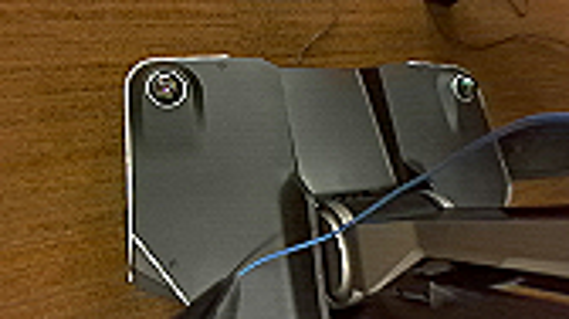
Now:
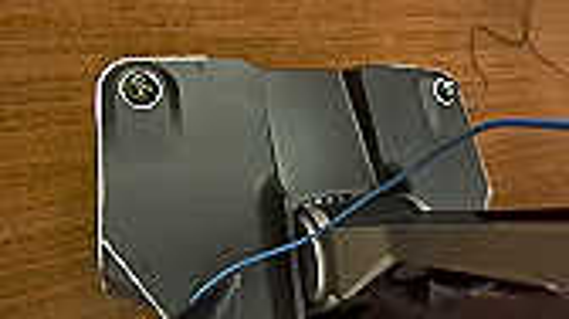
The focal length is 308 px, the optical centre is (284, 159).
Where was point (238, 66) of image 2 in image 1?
[259, 65]
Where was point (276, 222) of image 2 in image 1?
[298, 219]
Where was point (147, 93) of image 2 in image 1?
[172, 92]
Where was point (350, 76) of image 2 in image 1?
[368, 73]
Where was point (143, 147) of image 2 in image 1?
[169, 146]
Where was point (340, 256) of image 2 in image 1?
[364, 252]
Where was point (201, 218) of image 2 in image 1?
[225, 215]
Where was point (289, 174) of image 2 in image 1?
[309, 172]
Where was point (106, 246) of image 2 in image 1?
[137, 241]
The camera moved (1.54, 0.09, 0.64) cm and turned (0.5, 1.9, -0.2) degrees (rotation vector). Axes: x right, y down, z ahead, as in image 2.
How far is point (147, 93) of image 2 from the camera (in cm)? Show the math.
Same point in image 1: (172, 92)
Lens distortion: small
Corrected for the turn = (172, 92) rotated by (-0.5, -1.9, 0.2) degrees = (161, 94)
Shift in x = 161 − 147 = 14 px
Pixels from centre = 161 − 284 = -123 px
Depth = (focal length × move right − pixels from centre × move ahead) / shift = (308 × 1.54 − (-123) × 0.64) / 14 = (474.32 − (-78.72)) / 14 = 553.04 / 14 = 39.5 cm
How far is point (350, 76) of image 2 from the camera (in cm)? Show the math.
Same point in image 1: (368, 73)
Lens distortion: small
Corrected for the turn = (368, 73) rotated by (-0.5, -1.9, 0.2) degrees = (357, 77)
Shift in x = 357 − 350 = 7 px, too small to triangulate
Depth ≈ 56.6 cm
